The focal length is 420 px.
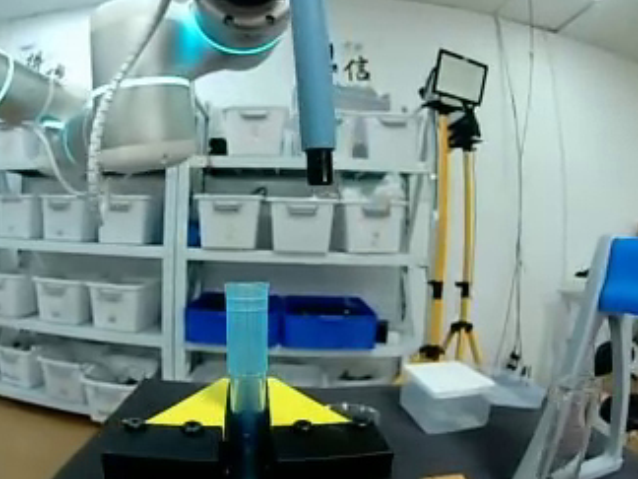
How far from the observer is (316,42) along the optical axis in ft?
0.367

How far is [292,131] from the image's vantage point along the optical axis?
77.88 inches

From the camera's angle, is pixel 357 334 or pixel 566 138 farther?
pixel 566 138

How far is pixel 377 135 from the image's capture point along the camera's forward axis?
1.888 metres

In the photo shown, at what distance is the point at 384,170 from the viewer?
73.05 inches

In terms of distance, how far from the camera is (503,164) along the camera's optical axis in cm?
248.3

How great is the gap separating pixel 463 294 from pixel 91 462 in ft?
6.189

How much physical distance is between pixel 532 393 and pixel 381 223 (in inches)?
50.66

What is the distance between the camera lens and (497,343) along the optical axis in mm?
2463

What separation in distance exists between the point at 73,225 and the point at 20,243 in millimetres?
320

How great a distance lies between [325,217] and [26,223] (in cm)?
151.7

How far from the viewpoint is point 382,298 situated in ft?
7.892

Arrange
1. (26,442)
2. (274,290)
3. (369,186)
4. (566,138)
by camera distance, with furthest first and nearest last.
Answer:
1. (566,138)
2. (274,290)
3. (369,186)
4. (26,442)

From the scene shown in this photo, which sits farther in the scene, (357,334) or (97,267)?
(97,267)

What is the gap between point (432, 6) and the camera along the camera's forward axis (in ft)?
8.103

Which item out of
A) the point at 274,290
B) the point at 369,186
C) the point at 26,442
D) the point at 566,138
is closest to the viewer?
the point at 26,442

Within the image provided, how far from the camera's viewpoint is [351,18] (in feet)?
7.919

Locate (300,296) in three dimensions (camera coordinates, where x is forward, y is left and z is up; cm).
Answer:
(232.7, 10.2, -32.0)

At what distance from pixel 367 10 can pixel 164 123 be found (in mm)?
2534

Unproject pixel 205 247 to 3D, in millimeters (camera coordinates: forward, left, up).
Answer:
(1773, 494, -35)

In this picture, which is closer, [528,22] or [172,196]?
[172,196]

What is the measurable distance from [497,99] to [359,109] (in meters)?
0.982

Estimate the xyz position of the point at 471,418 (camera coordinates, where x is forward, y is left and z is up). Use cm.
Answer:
(52.2, -22.4, -24.9)
